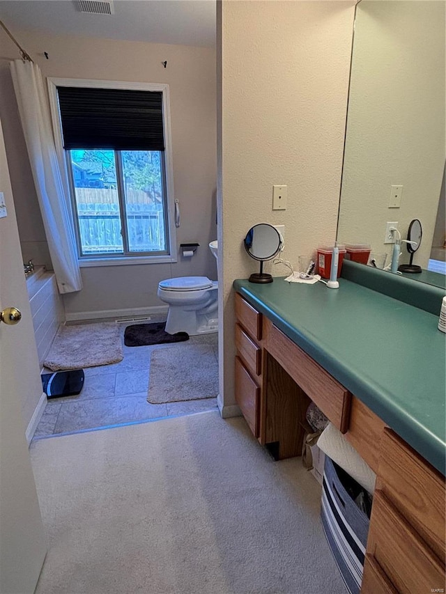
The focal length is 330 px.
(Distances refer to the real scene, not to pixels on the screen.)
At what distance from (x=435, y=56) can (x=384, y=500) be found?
1463 millimetres

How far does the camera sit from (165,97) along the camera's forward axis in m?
3.14

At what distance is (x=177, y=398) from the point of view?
2.15 meters

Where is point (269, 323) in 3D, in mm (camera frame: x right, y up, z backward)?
(193, -110, -1387)

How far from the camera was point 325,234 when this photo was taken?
5.82 ft

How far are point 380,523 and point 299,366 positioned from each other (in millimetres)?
482

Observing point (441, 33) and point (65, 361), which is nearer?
point (441, 33)

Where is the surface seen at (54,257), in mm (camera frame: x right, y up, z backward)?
(-1576, 372, -3115)

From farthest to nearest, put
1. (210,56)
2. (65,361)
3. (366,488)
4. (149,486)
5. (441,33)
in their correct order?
(210,56) > (65,361) > (149,486) > (441,33) > (366,488)

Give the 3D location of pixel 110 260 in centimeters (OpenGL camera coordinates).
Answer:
(-117, 38, -345)

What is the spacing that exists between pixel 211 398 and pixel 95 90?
9.45ft

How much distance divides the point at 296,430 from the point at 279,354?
0.55 m

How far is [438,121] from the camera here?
3.96ft

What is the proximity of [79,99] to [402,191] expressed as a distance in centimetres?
291

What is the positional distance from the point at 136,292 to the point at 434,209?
2.93 meters

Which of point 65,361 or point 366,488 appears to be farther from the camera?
point 65,361

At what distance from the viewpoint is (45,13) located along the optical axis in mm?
2490

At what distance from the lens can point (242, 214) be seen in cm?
165

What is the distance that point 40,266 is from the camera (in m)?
3.27

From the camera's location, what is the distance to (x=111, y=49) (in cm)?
293

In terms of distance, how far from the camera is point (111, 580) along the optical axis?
3.74 ft

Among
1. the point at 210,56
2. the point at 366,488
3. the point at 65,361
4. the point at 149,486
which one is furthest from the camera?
the point at 210,56

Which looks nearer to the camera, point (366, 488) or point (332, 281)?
point (366, 488)
